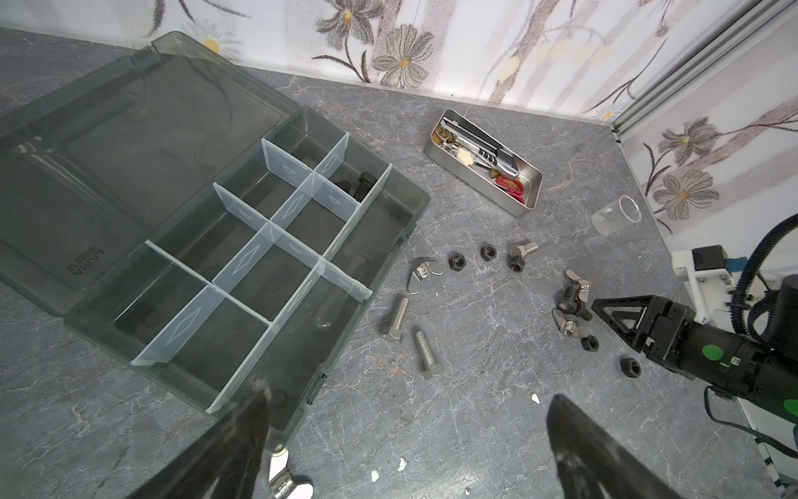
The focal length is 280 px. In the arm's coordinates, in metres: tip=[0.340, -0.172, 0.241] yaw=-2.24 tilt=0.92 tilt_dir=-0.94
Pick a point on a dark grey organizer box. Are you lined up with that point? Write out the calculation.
Dark grey organizer box: pixel (412, 207)
Spot straight below the gripper: (332, 385)
Gap right in the picture ≈ 0.086 m
Gap up in the picture ≈ 0.211 m
Picture right, in the arm's axes = (cos(yaw), sin(yaw)) = (cos(-2.24), sin(-2.24)) = (-0.620, -0.784)
Picture up, in the arm's axes = (-sin(yaw), cos(yaw)) = (0.784, -0.620)
Move = gap right * picture right + gap up * picture up = 0.086 * (-0.620, -0.784) + 0.211 * (0.784, -0.620) = (0.112, -0.198) m
Target = tip + move = (0.340, -0.172) + (0.112, -0.198) = (0.452, -0.370) m
Distance to move = sqrt(0.112^2 + (-0.198)^2) = 0.227 m
Lined up (within 0.02 m)? 0.227 >= 0.02, so no
